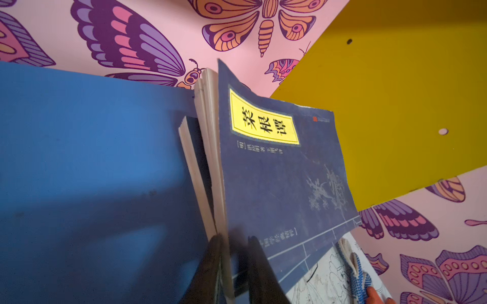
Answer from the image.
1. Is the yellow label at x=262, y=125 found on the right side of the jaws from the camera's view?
yes
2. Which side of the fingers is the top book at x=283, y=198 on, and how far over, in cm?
right by 3.8 cm
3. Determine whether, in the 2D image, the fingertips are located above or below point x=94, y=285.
above
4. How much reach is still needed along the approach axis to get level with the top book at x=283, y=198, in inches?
1.4 in
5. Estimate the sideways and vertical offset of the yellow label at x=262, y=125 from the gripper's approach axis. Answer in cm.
right by 2.6 cm, up by 3.9 cm
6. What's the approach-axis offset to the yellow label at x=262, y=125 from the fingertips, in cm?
7.6 cm
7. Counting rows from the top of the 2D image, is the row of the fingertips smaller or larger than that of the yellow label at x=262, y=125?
larger
